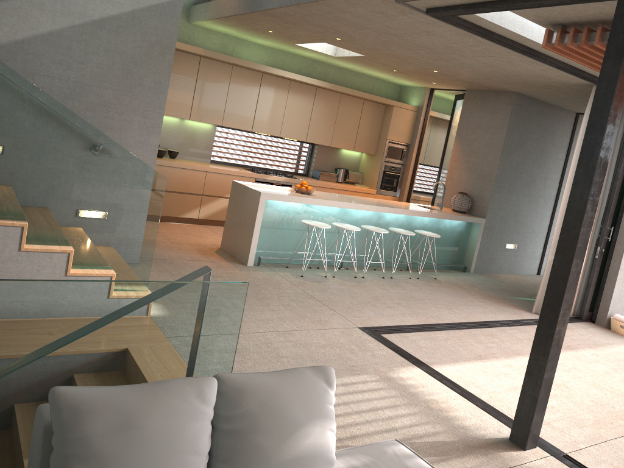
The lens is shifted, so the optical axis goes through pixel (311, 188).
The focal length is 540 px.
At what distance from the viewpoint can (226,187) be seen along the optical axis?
829 centimetres

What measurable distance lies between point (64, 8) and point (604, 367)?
618 centimetres

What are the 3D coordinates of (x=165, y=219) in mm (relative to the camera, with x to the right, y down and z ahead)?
(-2157, 446, 7927)

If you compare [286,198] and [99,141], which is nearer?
[99,141]

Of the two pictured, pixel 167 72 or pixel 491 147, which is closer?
pixel 167 72

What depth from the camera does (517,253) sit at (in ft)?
30.4

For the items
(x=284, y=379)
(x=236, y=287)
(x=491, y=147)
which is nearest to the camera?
(x=284, y=379)

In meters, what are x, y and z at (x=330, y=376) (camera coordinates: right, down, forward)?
(0.07, 0.67, 1.92)

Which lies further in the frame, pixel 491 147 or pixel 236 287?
pixel 491 147

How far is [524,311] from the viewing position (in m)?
6.87

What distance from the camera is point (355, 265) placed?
7532 mm

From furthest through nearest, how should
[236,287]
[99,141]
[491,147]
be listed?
1. [491,147]
2. [99,141]
3. [236,287]

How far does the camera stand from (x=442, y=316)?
593cm

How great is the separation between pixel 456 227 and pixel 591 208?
5337 mm

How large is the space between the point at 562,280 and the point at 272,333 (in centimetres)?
228

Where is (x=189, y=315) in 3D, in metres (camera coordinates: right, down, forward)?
(-0.51, 0.53, 2.26)

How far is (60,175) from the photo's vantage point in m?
3.85

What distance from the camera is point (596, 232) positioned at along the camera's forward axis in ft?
23.2

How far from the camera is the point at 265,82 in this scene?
8.56m

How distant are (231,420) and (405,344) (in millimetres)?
3451

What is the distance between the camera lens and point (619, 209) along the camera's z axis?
7011 millimetres

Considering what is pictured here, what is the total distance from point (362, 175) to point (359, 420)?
718 centimetres

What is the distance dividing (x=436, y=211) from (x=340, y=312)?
3.35 metres
